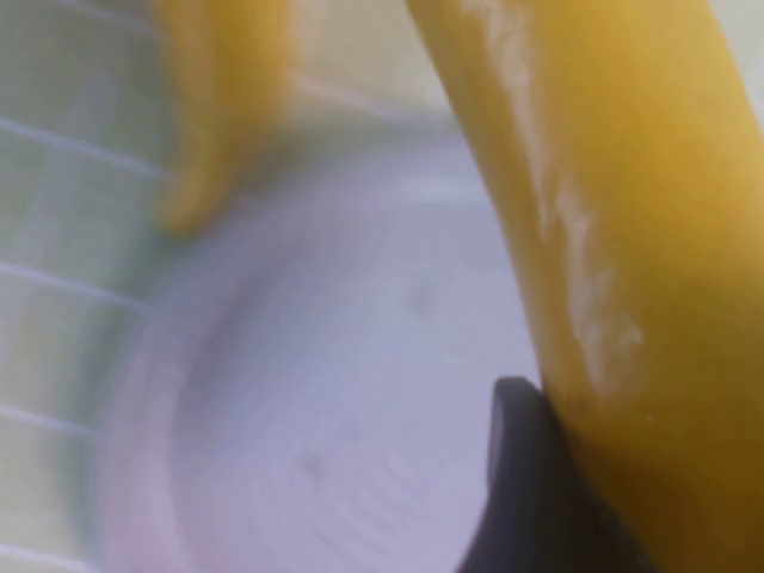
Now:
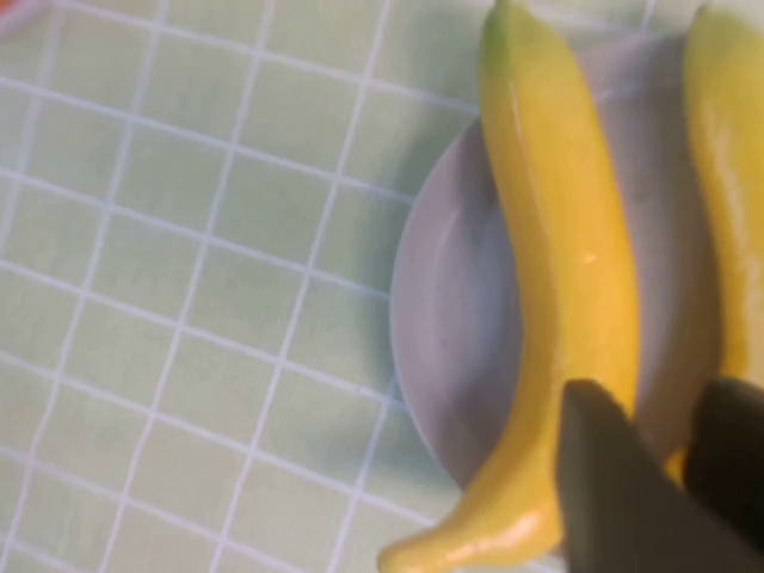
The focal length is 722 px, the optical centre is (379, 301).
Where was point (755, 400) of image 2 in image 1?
on the gripper
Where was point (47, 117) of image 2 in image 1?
out of view
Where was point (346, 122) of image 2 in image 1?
[41, 201]
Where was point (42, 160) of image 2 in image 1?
out of view
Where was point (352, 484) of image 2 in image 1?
out of view
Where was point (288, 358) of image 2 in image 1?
out of view
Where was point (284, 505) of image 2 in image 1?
out of view
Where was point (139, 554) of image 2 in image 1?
out of view
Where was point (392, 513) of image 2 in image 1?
out of view
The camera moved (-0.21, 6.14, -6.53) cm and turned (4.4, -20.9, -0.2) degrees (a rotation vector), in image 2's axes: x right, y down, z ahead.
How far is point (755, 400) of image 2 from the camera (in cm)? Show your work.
In image 1: it moves with the camera, so can't triangulate
Depth by eye ≈ 10.6 cm
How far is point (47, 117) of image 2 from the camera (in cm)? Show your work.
In image 1: out of view, so can't triangulate
Depth by eye ≈ 32.0 cm
